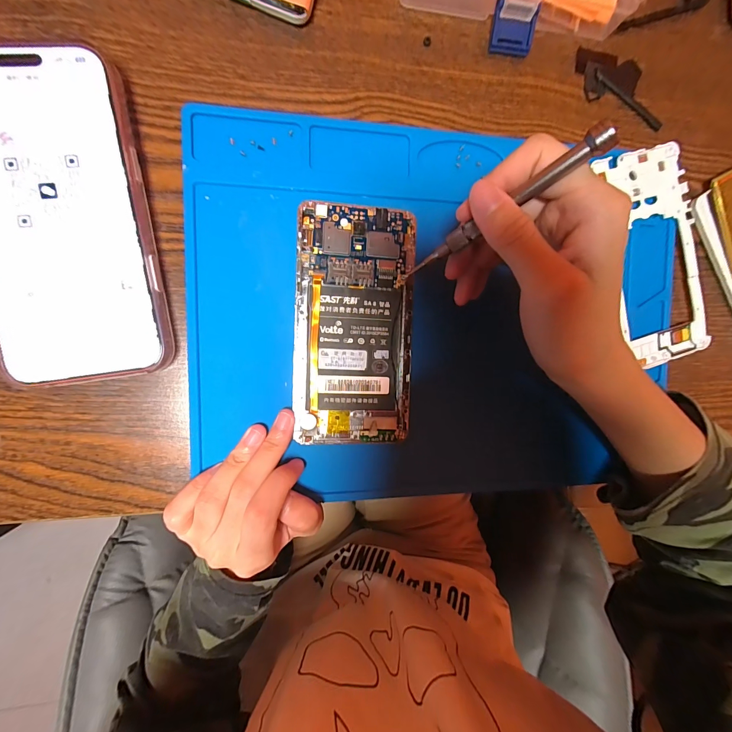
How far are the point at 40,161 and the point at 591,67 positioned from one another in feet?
1.078

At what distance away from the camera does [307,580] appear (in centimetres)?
41.9

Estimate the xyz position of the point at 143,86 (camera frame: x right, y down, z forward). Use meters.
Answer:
(-0.121, -0.152, 0.179)

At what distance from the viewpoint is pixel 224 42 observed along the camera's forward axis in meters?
0.186

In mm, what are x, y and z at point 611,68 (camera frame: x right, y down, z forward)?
(163, -198, 220)

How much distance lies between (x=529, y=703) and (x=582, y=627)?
26.8 cm

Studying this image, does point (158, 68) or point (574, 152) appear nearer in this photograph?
point (574, 152)

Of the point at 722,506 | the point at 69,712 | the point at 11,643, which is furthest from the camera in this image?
the point at 11,643

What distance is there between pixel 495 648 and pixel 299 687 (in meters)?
0.226

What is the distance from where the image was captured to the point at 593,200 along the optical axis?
0.444ft

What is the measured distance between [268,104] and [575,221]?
6.97 inches

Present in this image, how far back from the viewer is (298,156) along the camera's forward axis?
19.2 cm

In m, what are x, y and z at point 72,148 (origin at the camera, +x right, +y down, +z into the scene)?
(-0.147, -0.109, 0.165)

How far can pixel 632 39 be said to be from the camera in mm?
224

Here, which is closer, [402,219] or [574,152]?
[574,152]

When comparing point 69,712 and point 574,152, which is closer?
point 574,152

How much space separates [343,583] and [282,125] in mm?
419

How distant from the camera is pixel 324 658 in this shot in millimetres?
263

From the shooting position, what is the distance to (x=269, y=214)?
7.55 inches

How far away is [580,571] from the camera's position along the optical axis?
471 mm

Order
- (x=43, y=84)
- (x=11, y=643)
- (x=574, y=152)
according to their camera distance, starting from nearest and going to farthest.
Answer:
(x=574, y=152) → (x=43, y=84) → (x=11, y=643)

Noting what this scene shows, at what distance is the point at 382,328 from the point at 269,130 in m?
0.130

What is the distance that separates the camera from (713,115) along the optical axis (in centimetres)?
23.6
